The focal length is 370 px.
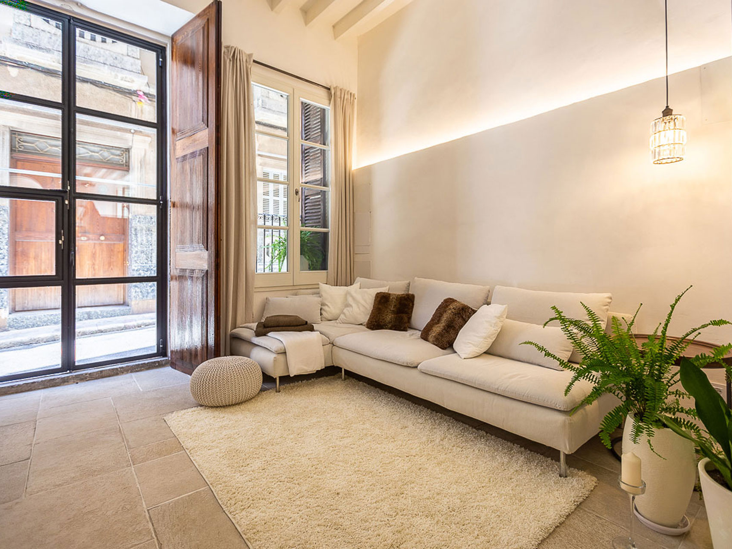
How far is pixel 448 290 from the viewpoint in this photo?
340cm

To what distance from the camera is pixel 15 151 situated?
126 inches

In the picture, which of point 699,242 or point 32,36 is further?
point 32,36

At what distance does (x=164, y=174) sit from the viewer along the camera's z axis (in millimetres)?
4031

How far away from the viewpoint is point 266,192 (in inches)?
165

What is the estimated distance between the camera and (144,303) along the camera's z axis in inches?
156

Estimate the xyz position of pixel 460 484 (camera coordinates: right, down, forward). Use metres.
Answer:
(0.47, 1.04, 1.84)

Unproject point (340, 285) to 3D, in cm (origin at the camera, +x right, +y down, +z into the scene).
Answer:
(-32, 14, 468)

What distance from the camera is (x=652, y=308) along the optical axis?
2523mm

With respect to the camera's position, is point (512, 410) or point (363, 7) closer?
point (512, 410)

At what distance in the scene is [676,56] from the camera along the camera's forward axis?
8.01 feet

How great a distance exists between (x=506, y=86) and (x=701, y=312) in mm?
2323

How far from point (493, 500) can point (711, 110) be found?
258 centimetres

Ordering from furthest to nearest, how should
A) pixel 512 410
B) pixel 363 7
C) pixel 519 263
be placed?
1. pixel 363 7
2. pixel 519 263
3. pixel 512 410

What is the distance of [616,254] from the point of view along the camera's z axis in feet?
8.78

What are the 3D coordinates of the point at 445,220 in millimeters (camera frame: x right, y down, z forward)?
(808, -548, 3796)

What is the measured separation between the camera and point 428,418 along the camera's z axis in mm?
2638

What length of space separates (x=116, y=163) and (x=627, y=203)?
4.57 metres

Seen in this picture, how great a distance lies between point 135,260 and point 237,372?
6.55 ft

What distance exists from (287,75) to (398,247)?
237 cm

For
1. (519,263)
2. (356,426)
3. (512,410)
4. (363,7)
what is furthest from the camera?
(363,7)

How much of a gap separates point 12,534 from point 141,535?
0.52 meters
